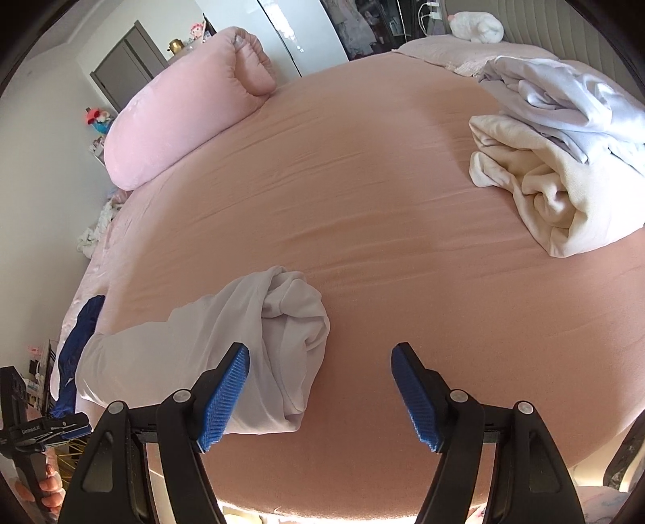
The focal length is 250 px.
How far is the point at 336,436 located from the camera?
137 millimetres

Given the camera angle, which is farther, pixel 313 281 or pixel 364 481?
pixel 313 281

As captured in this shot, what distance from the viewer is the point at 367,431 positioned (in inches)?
5.20

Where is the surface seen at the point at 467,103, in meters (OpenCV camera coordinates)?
(0.256, -0.313, 0.299)

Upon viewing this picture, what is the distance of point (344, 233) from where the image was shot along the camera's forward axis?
0.23 meters

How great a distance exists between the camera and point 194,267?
30.6cm

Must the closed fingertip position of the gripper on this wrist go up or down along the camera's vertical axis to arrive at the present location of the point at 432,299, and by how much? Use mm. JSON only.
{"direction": "up", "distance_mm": 24}

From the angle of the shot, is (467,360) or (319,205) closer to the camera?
(467,360)

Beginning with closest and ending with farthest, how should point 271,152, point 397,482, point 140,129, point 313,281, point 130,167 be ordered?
point 397,482 → point 313,281 → point 271,152 → point 140,129 → point 130,167

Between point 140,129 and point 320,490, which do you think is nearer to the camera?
point 320,490

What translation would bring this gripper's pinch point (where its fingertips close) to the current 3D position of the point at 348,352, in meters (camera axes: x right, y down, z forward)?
(0.017, 0.013, 0.037)

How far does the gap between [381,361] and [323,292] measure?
7.6cm

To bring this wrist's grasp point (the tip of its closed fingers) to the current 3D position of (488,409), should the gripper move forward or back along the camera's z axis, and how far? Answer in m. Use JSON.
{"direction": "back", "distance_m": 0.065}

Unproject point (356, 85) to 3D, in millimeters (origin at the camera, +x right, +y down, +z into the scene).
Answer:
(94, -541, 527)

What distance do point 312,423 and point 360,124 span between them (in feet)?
1.40

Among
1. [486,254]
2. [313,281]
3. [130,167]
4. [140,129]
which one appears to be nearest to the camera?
[486,254]

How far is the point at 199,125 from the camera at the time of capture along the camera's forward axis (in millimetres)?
697

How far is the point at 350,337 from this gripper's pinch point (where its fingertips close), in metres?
0.05

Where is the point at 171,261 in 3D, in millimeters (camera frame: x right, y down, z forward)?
(-244, -32, 348)

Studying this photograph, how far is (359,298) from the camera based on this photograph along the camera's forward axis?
0.18 m

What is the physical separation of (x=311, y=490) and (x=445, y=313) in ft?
0.49

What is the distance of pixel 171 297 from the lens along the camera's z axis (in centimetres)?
29.3

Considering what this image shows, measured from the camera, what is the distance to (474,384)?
4.69 inches

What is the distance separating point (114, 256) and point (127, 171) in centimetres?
51.0

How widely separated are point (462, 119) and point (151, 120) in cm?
100.9

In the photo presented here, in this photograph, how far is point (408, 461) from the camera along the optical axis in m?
0.11

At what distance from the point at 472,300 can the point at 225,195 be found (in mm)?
400
